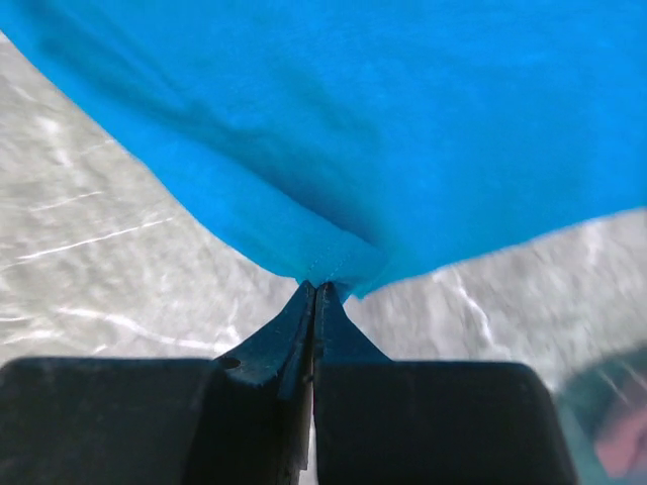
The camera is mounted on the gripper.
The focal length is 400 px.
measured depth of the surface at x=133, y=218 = 19.7cm
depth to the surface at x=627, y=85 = 16.4cm
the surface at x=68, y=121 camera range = 17.5cm
